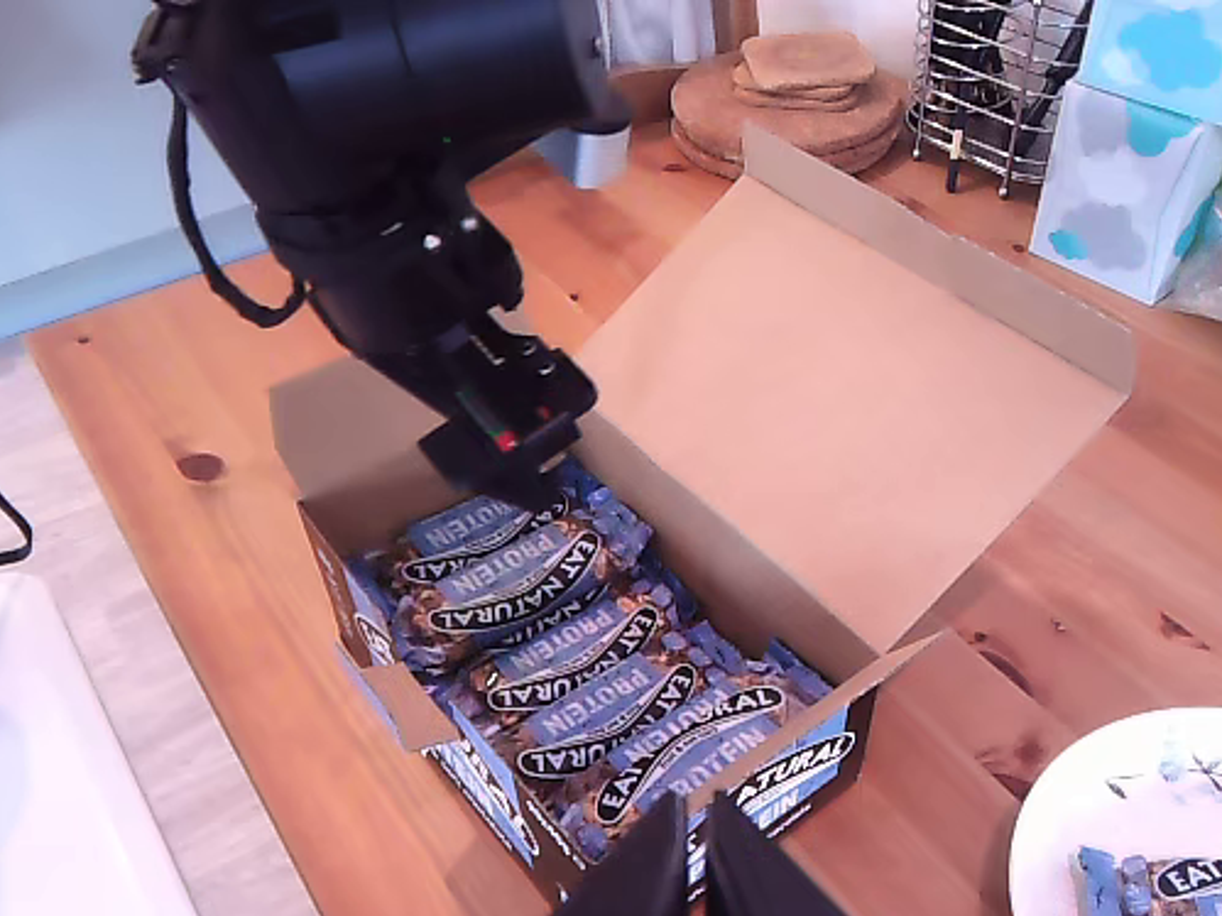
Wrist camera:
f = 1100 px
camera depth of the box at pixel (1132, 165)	69.7 centimetres
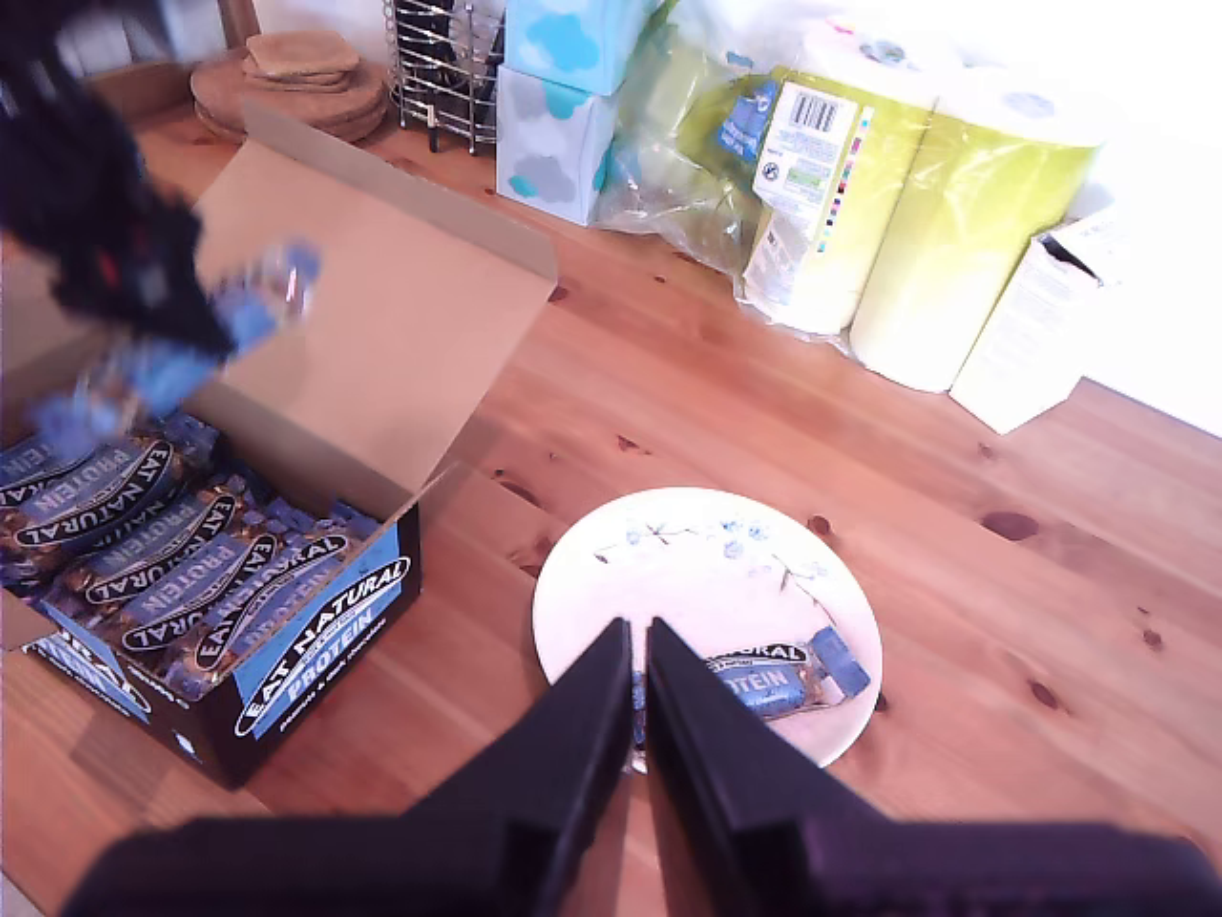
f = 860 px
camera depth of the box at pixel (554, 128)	76.3 centimetres
